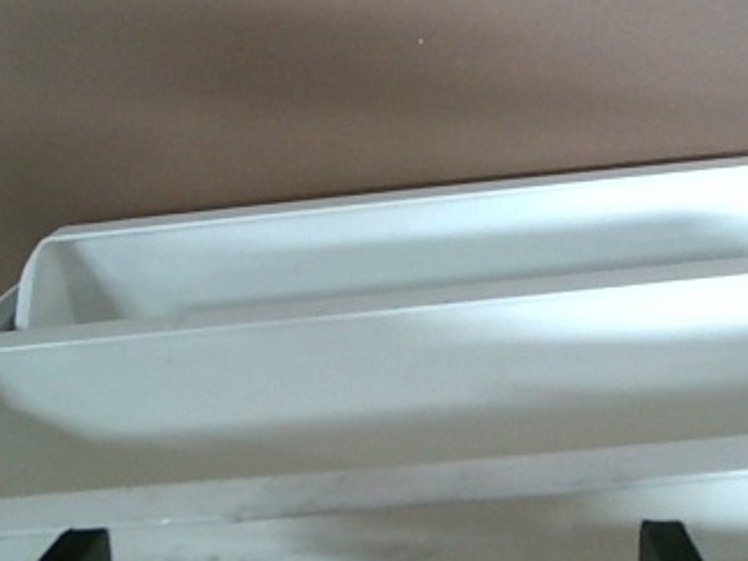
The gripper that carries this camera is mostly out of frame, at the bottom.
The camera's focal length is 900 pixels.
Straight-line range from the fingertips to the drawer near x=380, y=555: 1 cm.
